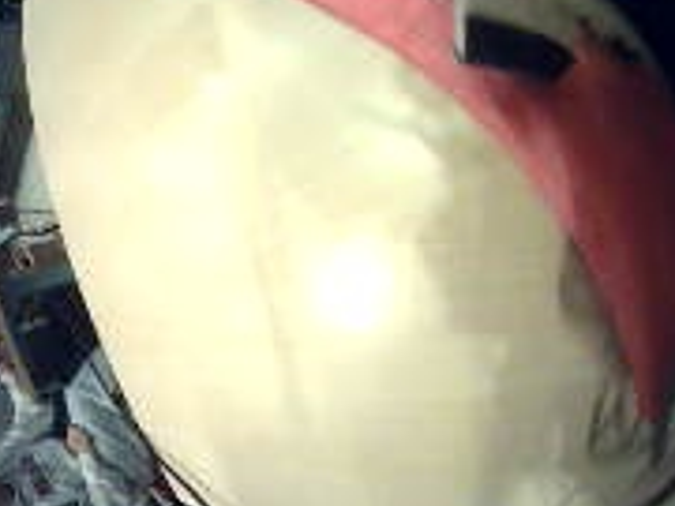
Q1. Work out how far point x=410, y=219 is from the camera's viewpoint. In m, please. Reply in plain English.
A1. In camera coordinates, point x=410, y=219 has a depth of 0.098 metres.

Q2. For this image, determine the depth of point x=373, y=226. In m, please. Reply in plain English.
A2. The camera sees point x=373, y=226 at a depth of 0.102 metres.

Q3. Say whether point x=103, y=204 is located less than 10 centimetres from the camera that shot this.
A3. no

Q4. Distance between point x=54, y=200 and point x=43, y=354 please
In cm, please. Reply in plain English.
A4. Measured point to point, point x=54, y=200 and point x=43, y=354 are 167.5 centimetres apart.

